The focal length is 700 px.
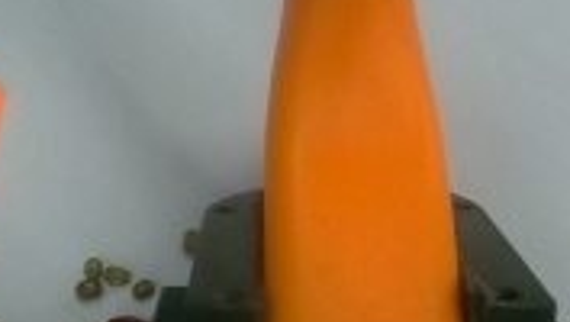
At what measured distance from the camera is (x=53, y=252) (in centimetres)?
14.4

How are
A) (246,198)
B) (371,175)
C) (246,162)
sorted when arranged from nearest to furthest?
(371,175), (246,198), (246,162)

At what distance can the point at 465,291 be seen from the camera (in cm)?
8.0

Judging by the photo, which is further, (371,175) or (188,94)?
(188,94)

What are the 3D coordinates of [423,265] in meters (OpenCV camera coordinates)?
(0.016, 0.012, 0.081)

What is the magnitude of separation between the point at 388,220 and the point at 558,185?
0.095 m

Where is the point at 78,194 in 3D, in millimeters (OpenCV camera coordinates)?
(-44, 7, 150)

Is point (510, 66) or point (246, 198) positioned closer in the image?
point (246, 198)

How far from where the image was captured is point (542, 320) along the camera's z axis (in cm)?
7.5

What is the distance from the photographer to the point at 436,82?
0.171m

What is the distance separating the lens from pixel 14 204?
0.148 m

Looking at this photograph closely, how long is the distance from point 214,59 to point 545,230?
0.281 feet

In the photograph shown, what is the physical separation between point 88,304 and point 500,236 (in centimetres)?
8.6

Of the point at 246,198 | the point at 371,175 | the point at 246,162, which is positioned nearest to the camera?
the point at 371,175

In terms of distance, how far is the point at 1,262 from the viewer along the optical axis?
0.467ft

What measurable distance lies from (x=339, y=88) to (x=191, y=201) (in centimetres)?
6.8

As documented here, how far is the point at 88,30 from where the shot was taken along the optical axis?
16.6cm

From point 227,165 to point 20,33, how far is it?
0.058 metres

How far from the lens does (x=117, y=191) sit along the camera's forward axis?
5.94 inches

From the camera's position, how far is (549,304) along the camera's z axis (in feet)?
0.246

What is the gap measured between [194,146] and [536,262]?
0.262ft

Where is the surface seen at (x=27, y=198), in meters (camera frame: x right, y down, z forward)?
(-0.055, 0.008, 0.148)
